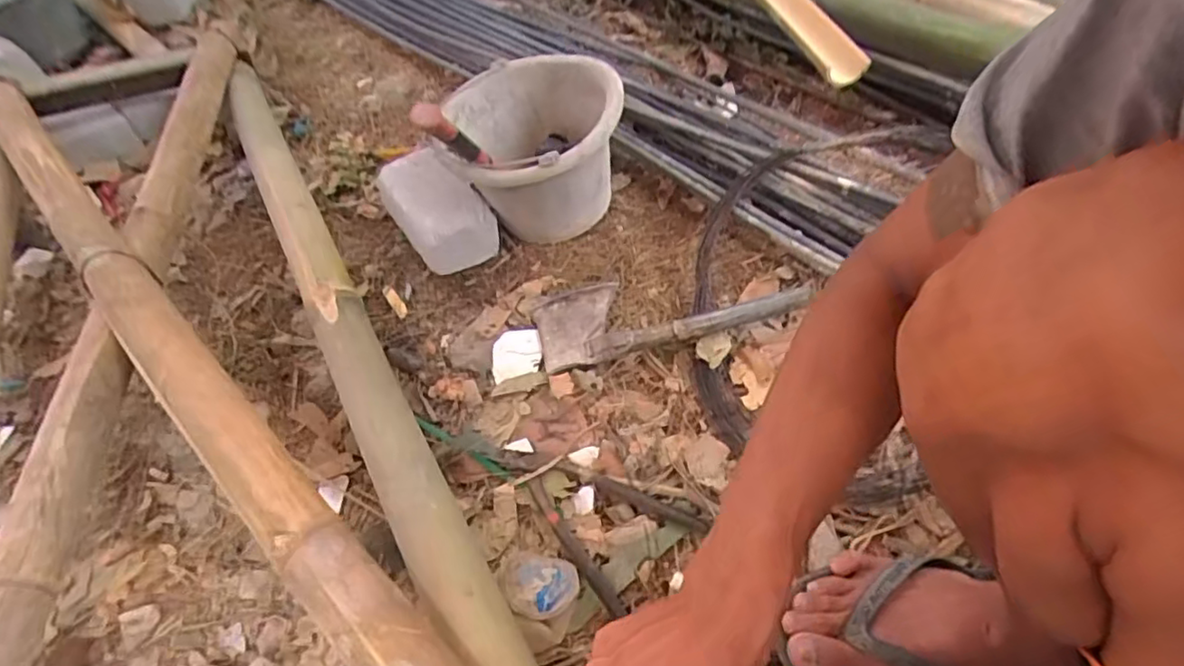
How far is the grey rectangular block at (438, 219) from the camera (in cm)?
89.4
